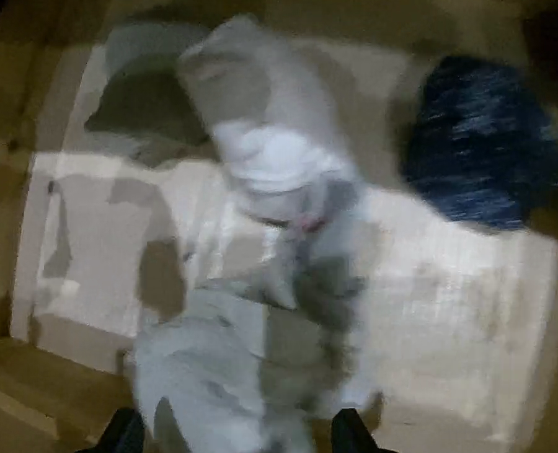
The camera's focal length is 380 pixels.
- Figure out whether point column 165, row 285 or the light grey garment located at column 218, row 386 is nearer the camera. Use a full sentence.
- The nearer to the camera, of the light grey garment located at column 218, row 386 and point column 165, row 285, is the light grey garment located at column 218, row 386.
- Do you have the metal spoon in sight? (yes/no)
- No
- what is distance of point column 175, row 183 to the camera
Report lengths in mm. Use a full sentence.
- The image puts point column 175, row 183 at a depth of 211 mm.
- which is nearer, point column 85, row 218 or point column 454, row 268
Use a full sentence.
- Comparing how far point column 85, row 218 and point column 454, row 268 are from the camera, the nearer is point column 454, row 268.
